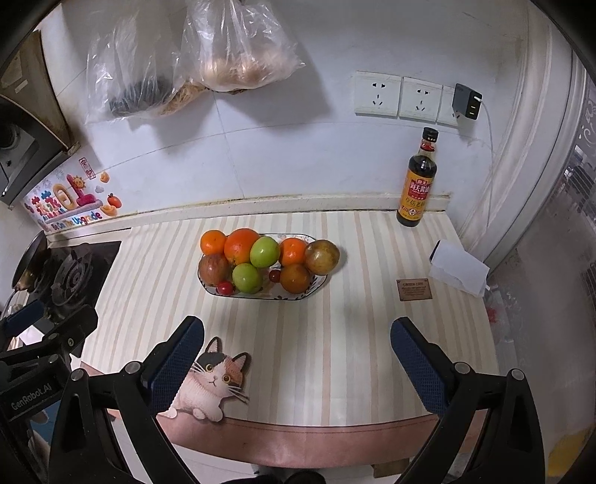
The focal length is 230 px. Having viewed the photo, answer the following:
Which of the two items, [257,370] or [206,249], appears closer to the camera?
[257,370]

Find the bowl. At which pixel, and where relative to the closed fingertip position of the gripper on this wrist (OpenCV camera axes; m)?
(298, 296), offset (0.003, 0.044, 0.299)

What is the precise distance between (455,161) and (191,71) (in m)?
0.59

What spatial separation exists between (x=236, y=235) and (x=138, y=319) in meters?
0.32

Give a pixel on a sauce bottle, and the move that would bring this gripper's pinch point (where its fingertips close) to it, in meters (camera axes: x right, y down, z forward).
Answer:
(417, 186), offset (0.259, -0.180, 0.305)

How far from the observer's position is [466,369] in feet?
0.20

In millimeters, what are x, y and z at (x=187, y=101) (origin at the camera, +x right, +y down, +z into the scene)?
(-200, -280, 322)

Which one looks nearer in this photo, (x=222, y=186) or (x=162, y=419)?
(x=162, y=419)

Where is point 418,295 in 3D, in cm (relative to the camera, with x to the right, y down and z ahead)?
(24.9, 8.5, 42.2)

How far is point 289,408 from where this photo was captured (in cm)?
32.4

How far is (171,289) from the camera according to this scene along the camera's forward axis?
0.48 m

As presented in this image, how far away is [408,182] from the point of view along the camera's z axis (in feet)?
1.48

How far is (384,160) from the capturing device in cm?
46.5

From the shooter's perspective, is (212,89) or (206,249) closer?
(212,89)

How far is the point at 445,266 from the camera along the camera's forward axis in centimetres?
43.4

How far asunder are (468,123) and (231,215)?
0.64 metres

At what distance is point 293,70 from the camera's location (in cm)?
25.9

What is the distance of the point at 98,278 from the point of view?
0.53 metres

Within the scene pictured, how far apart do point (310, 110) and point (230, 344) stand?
0.47 m
